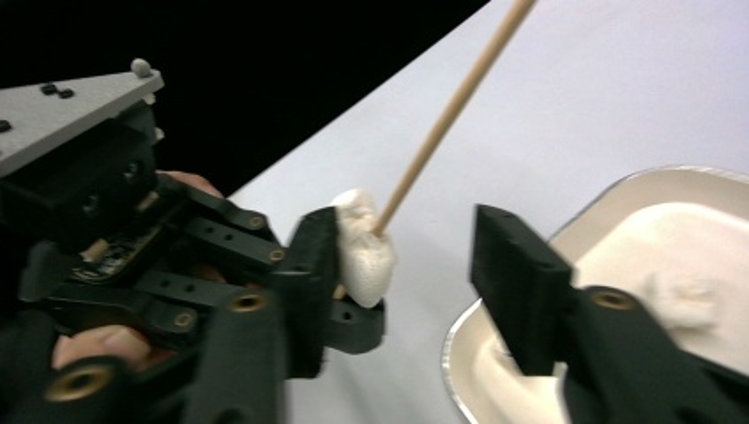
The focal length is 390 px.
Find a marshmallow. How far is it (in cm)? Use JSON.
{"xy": [364, 249], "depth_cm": 9.5}
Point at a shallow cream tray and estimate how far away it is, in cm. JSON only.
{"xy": [665, 225], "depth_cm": 17.7}
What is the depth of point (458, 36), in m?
0.465
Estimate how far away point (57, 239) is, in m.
0.129
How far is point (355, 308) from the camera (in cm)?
13.0
